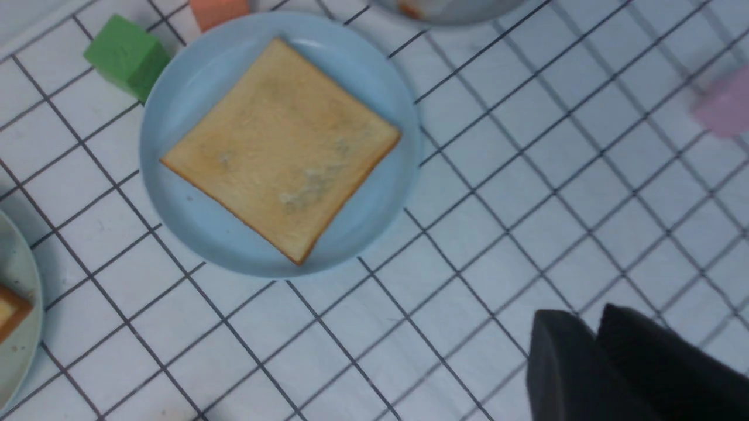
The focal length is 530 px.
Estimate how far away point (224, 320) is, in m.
0.363
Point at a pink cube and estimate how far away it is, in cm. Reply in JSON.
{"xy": [721, 109], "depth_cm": 39.2}
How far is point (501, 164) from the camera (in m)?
0.400
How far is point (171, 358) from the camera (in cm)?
35.5
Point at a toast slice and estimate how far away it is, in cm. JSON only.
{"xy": [284, 148], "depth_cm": 34.5}
